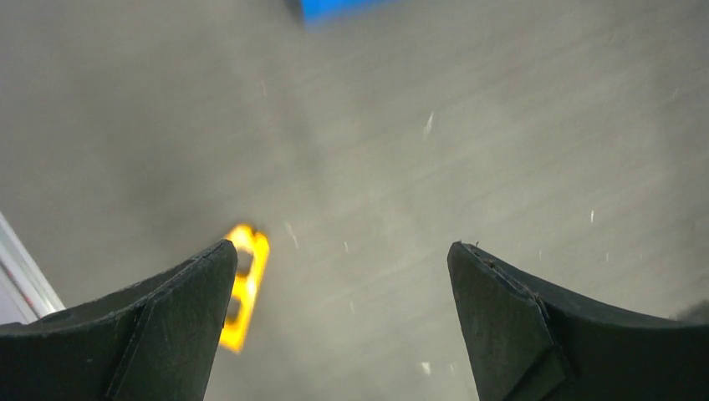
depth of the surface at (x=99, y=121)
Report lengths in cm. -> Its depth is about 34.9 centimetres.
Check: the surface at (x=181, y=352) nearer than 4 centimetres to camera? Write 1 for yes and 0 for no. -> 0
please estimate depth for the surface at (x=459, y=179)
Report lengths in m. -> 0.414 metres or so.
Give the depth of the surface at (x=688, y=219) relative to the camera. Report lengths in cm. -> Around 47.1 centimetres.
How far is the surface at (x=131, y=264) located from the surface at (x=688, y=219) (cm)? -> Around 68.2 centimetres.
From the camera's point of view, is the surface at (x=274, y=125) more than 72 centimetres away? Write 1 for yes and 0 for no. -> 0
